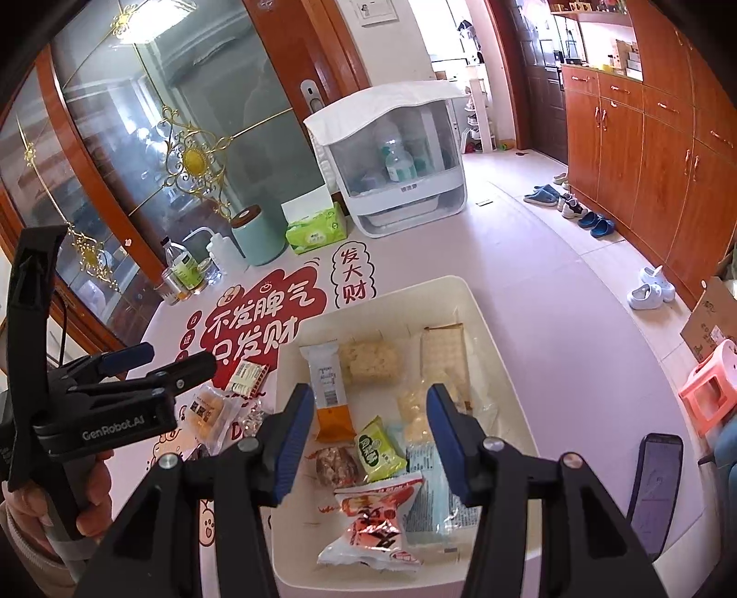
estimated depth of the green packet at [378, 451]: 0.28 m.
depth reading for the cream tray at [498, 363]: 0.25 m.
distance the green packet at [378, 451] to the cream tray at [498, 363]: 0.15 m.
camera depth of pixel [393, 98]: 0.38 m.
pixel [183, 232] camera range: 0.68 m.
which farther pixel [206, 211] or pixel [483, 446]: Pixel [206, 211].
true distance pixel [183, 232] to pixel [136, 397]: 0.80 m.
